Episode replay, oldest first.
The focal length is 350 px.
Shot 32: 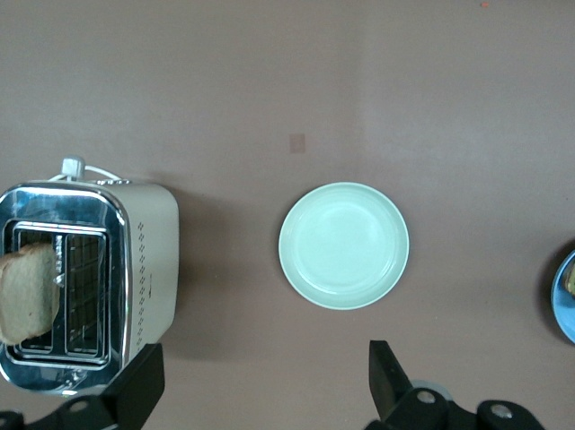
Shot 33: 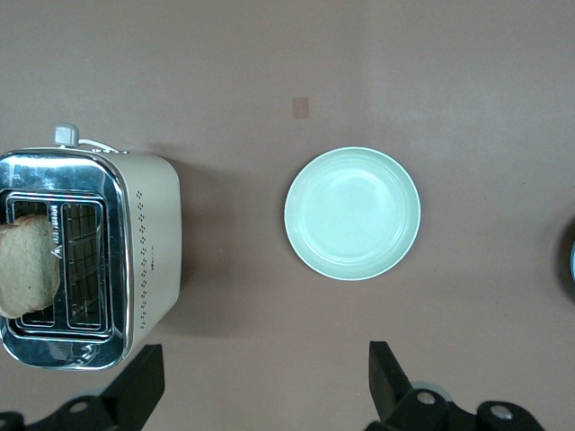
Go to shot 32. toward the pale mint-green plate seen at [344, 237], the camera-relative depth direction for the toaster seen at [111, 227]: farther
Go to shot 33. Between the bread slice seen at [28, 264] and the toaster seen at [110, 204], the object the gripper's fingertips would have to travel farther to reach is the bread slice.
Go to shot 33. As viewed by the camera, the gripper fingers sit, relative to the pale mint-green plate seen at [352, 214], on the left.
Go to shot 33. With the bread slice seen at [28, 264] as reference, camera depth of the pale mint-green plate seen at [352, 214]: farther.
